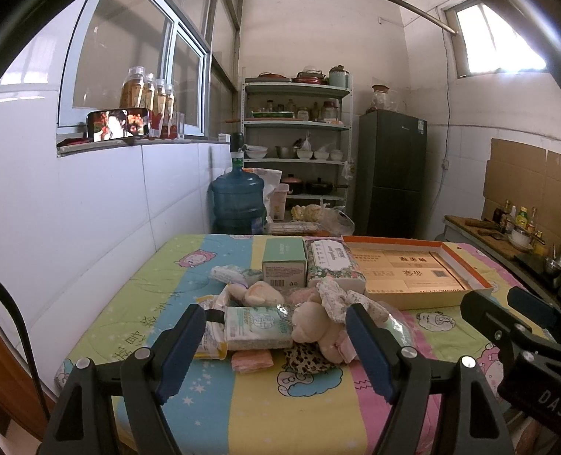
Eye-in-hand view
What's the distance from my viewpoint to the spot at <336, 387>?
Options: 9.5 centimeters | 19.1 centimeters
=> 19.1 centimeters
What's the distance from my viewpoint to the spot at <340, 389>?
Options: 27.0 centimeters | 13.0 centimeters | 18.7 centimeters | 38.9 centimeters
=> 18.7 centimeters
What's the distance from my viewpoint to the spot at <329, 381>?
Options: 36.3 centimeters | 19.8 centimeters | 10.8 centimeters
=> 19.8 centimeters
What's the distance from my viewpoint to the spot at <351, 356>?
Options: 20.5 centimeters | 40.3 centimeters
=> 20.5 centimeters
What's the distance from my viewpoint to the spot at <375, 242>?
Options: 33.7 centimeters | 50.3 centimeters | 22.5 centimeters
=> 50.3 centimeters
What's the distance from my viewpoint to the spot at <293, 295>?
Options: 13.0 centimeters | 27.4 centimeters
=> 27.4 centimeters
